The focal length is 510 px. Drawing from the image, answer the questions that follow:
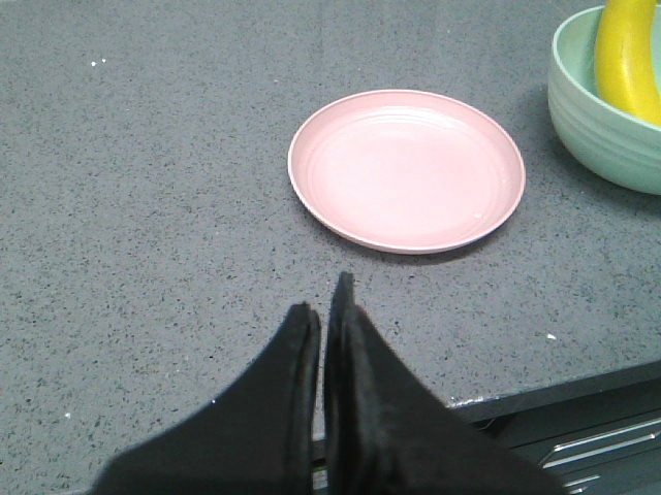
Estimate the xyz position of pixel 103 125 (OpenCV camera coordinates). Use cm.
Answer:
(-22.5, -9.8, 50.5)

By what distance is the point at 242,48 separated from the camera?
600 millimetres

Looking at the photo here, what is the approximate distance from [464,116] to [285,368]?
42.9 cm

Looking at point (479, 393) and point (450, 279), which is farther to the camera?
point (450, 279)

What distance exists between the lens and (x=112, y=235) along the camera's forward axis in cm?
41.0

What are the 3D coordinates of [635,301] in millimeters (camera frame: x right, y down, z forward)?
(218, 55, 365)

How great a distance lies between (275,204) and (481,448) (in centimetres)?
37.4

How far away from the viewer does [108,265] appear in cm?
39.0

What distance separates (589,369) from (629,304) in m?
0.067

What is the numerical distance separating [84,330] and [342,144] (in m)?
0.263

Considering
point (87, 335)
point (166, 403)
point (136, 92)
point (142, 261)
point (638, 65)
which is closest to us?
point (166, 403)

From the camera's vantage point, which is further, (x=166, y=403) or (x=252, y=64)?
(x=252, y=64)

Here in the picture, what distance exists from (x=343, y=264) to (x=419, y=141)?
0.518 feet

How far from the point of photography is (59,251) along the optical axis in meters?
0.400

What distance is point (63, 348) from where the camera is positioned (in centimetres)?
34.4

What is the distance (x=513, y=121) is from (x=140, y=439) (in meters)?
0.423

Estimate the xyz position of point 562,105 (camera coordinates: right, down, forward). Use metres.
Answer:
(0.182, -0.094, 0.402)

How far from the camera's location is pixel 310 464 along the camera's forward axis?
8.5 cm

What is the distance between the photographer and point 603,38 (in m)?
0.446

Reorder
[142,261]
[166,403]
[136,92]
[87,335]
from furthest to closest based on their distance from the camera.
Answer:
[136,92] > [142,261] > [87,335] > [166,403]

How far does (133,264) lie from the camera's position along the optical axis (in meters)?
0.390

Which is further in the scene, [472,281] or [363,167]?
[363,167]

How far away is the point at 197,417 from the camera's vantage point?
7.1 centimetres
